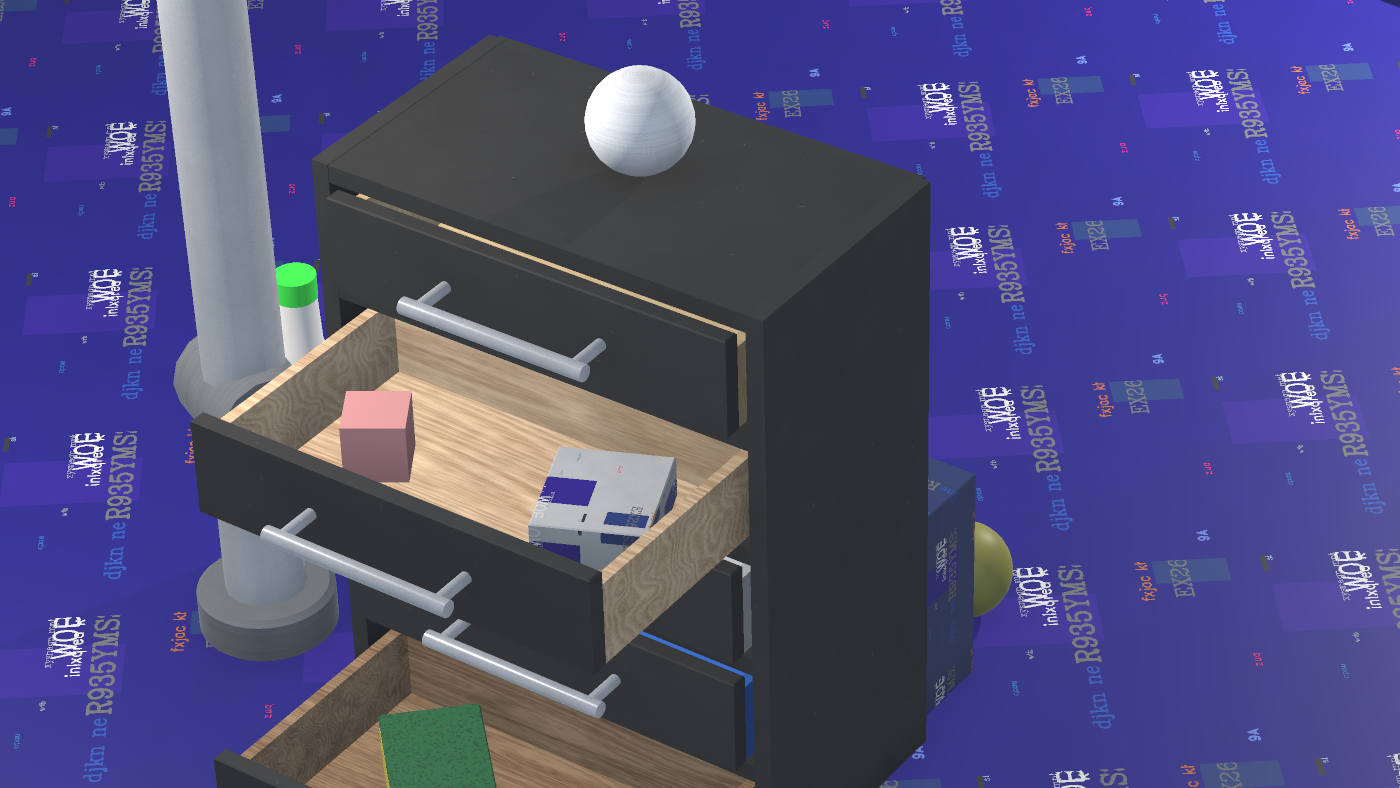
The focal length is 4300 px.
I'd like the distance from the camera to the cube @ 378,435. about 8.5 feet
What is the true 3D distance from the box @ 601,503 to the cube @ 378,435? about 0.5 feet
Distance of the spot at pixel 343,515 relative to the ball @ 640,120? about 1.0 feet
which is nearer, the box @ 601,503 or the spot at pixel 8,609 the box @ 601,503
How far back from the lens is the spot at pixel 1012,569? about 9.6 feet
